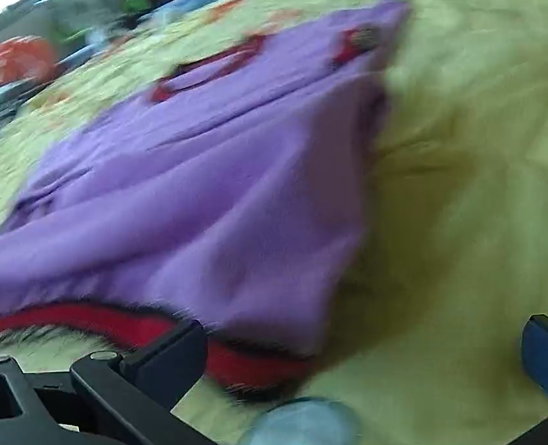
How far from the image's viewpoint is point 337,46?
39.8cm

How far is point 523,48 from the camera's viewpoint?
26.7 cm

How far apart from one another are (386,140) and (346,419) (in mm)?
160

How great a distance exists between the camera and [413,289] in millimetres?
173

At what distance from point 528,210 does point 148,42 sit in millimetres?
983

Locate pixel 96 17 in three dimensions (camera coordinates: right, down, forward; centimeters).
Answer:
(-110.8, -119.5, 262.6)

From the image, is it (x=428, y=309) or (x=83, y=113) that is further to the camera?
(x=83, y=113)

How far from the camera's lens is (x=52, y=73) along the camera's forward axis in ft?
5.663

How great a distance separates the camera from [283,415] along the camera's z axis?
0.528 feet

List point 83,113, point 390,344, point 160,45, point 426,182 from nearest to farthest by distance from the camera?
point 390,344 < point 426,182 < point 83,113 < point 160,45

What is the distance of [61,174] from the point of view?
1.656 ft

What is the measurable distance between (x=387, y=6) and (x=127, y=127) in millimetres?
302

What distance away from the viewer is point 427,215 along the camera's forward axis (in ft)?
0.651

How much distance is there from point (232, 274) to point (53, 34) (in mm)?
2983

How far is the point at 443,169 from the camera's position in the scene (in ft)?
0.708

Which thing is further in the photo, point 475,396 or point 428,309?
point 428,309

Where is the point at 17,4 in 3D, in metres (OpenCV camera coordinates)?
(-1.592, -1.252, 2.430)

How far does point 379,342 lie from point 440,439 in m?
0.045

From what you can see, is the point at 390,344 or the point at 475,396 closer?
the point at 475,396

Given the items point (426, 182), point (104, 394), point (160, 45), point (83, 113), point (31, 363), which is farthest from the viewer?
point (160, 45)

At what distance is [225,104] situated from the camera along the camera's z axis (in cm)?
42.0

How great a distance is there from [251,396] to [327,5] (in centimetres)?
52.0

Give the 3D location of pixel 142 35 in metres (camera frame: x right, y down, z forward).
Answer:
(-0.351, -0.467, 1.160)
